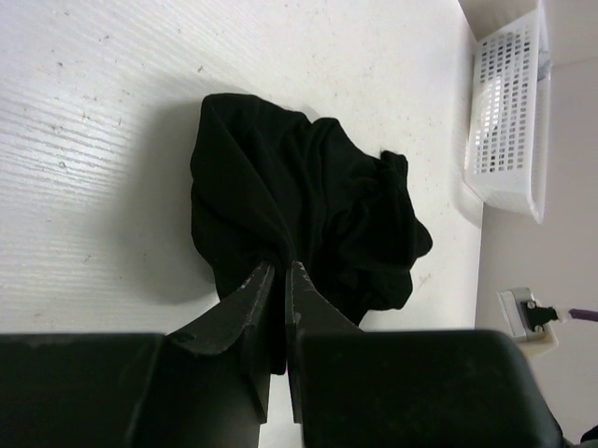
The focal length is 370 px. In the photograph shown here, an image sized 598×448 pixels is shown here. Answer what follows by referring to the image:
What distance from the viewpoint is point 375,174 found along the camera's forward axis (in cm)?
31.7

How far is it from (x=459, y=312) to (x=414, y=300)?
0.219 m

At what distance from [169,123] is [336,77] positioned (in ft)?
0.601

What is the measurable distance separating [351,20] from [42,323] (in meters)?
0.349

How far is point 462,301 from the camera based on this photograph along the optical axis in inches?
26.15

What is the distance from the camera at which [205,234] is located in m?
0.194

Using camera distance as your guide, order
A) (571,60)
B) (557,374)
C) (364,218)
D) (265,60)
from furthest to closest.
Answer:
(571,60)
(557,374)
(364,218)
(265,60)

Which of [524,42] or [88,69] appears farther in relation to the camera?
[524,42]

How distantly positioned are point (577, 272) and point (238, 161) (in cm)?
77.5

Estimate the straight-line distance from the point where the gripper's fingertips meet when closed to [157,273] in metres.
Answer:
0.089

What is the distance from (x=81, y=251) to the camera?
17.3 cm

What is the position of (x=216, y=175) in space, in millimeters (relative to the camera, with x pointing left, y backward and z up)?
(40, -190, 28)

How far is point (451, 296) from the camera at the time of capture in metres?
0.613

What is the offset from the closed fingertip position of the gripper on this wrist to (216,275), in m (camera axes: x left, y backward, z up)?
(0.038, -0.056, -0.010)

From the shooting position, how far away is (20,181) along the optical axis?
15.4cm

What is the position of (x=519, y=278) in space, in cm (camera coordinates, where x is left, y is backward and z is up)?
(-47.4, -75.1, -10.3)

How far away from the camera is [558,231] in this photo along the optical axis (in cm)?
72.4

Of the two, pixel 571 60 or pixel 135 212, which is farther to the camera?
pixel 571 60

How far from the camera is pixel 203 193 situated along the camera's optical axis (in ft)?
0.637

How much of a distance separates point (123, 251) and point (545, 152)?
0.856 meters

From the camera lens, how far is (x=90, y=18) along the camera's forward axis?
172 millimetres

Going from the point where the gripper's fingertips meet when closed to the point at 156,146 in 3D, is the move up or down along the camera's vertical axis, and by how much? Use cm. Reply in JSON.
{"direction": "up", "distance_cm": 6.3}

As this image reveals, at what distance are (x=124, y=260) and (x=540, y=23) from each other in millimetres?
729

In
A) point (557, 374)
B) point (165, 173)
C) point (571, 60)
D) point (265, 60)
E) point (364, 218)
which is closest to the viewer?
point (165, 173)

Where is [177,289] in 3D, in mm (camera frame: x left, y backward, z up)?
(67, -214, -36)

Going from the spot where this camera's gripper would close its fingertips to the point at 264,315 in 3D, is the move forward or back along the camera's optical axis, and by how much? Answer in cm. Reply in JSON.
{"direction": "back", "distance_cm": 4.9}
